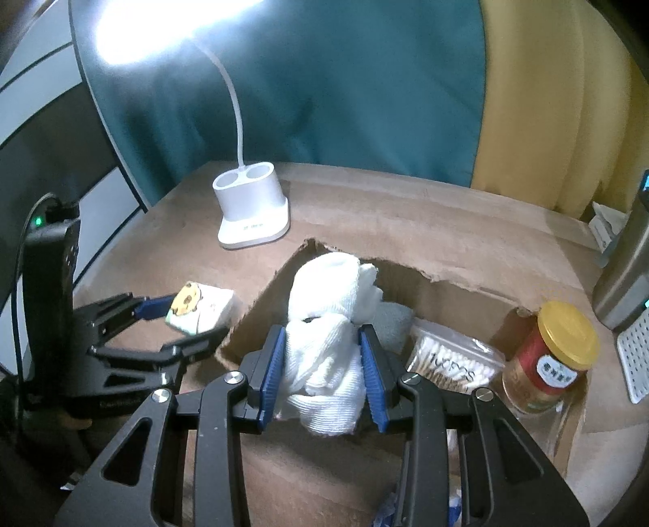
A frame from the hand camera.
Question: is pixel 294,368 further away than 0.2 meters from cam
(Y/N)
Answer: N

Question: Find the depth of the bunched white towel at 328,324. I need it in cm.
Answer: 10.4 centimeters or so.

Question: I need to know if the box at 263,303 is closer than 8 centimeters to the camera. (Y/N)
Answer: N

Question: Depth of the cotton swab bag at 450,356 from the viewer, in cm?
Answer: The camera is 15.3 centimeters from the cotton swab bag at 450,356.

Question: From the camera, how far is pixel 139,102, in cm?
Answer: Around 34.4 centimeters.

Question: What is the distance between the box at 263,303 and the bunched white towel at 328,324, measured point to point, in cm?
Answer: ~9.4 centimeters

